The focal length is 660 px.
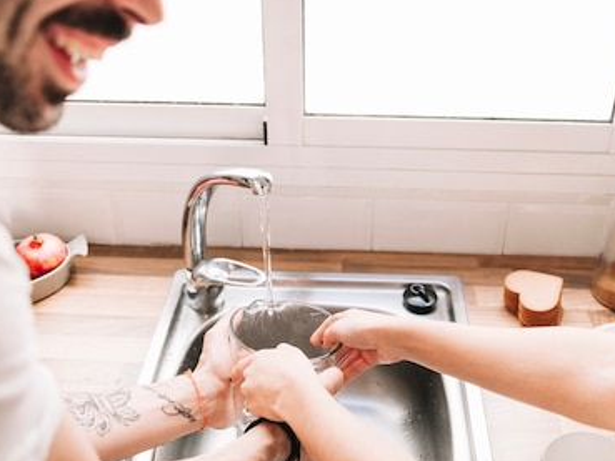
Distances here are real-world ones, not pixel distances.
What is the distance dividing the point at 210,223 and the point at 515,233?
1.92 feet

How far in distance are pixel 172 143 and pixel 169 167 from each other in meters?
0.05

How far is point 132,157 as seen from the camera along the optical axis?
3.99ft

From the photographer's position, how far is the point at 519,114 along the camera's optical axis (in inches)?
46.7

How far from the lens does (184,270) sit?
1.20 m

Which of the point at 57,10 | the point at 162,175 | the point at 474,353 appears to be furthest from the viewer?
the point at 162,175

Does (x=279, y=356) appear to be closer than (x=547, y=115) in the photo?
Yes

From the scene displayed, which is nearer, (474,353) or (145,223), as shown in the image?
(474,353)

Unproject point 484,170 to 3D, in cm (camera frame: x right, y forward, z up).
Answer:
(32, 119, 11)

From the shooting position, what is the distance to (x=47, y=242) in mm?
1198

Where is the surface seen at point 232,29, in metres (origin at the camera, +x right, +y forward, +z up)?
(-0.13, 1.15, 0.36)

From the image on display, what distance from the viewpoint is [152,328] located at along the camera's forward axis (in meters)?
1.12

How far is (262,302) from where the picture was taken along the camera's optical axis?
3.69 feet

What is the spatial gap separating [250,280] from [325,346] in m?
0.18

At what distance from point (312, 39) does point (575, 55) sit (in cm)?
46

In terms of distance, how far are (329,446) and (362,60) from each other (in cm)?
68

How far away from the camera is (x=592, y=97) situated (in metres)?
1.17

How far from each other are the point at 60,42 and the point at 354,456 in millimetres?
509

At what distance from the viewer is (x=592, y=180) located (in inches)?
46.8

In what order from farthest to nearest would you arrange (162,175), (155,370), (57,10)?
1. (162,175)
2. (155,370)
3. (57,10)

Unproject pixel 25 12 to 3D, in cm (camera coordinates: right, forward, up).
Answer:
(-20, 46, 15)

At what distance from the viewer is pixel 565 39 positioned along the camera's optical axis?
1119 mm
